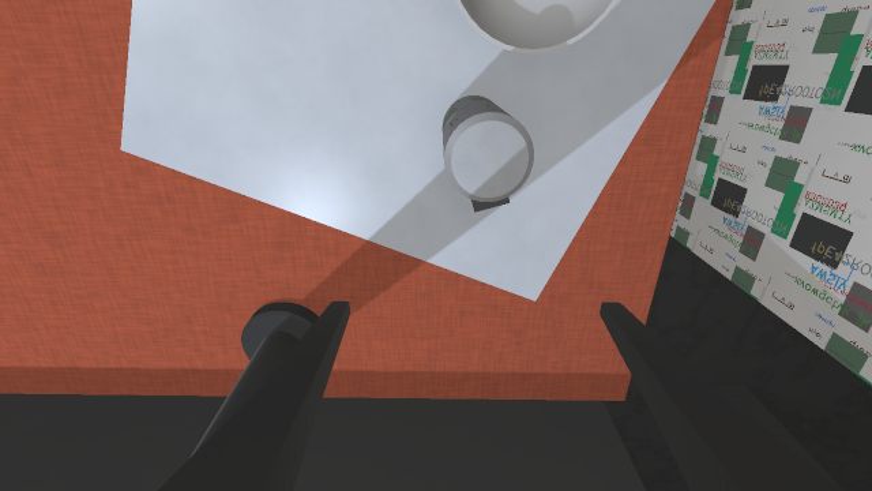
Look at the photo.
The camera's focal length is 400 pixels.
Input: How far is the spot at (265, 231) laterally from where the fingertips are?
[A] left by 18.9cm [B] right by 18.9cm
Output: A
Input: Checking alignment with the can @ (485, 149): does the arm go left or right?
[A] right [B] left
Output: A
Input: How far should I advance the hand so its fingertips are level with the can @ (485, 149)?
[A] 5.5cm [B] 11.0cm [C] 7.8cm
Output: B
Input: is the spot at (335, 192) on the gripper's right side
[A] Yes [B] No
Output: B
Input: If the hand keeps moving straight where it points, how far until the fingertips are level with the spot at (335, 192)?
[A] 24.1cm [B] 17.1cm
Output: A
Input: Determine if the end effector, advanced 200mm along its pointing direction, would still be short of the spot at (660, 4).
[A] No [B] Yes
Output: B
